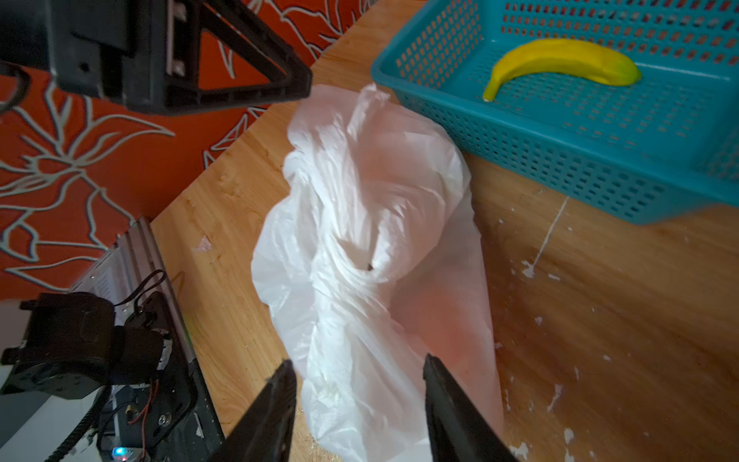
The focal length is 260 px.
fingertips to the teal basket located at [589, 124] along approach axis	253 mm
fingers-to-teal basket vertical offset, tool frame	Up by 49 mm
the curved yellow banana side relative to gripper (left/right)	Right
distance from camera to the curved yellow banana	314 mm
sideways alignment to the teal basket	Right by 270 mm
